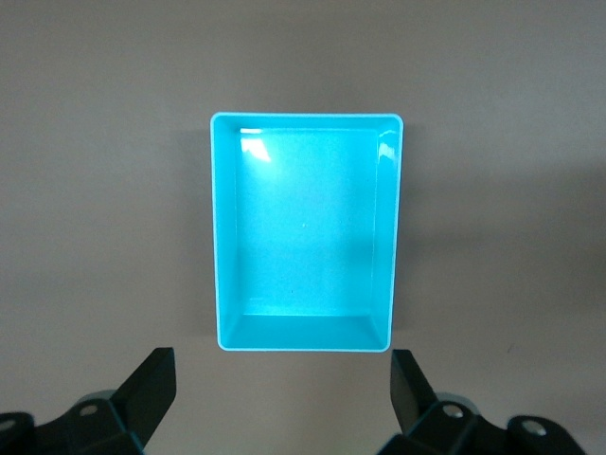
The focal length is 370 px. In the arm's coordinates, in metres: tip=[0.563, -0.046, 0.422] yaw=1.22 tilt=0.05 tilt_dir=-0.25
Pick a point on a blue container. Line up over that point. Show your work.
Blue container: pixel (306, 184)
Where the gripper would land: (298, 232)
Offset right in the image ≈ 0.015 m
Offset up in the image ≈ 0.076 m
Image right, in the arm's axes = (cos(yaw), sin(yaw)) = (cos(1.22), sin(1.22)) = (0.344, 0.939)
Image up, in the arm's axes = (-sin(yaw), cos(yaw)) = (-0.939, 0.344)
Move = offset right × image right + offset up × image up = 0.015 × (0.344, 0.939) + 0.076 × (-0.939, 0.344) = (-0.066, 0.040) m
Target = tip + move = (0.563, -0.046) + (-0.066, 0.040) = (0.497, -0.006) m
Distance to move = √((-0.066)² + 0.040²) = 0.077 m
Lined up before moving (within 0.02 m)? 0.077 ≥ 0.02, so no
